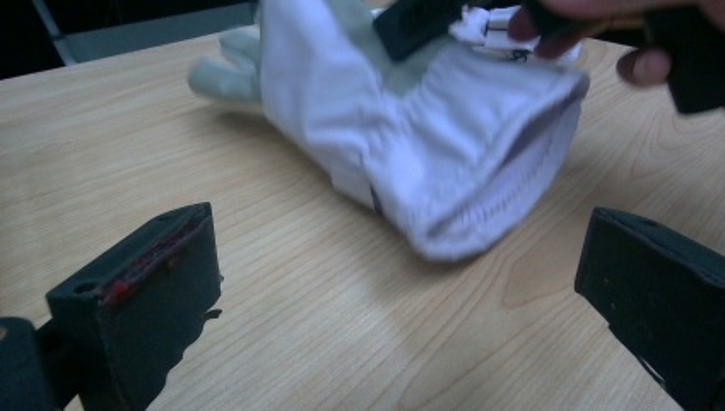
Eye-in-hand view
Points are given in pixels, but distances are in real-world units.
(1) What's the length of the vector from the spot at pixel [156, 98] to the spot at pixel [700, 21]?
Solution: Roughly 35 cm.
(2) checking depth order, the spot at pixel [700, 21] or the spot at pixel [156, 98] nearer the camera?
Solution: Closer: the spot at pixel [700, 21]
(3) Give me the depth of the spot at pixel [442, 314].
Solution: About 15 cm from the camera.
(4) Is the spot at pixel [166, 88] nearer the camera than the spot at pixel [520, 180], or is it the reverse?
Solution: The spot at pixel [520, 180] is closer.
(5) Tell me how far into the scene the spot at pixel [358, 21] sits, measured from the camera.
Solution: It's roughly 18 cm from the lens.
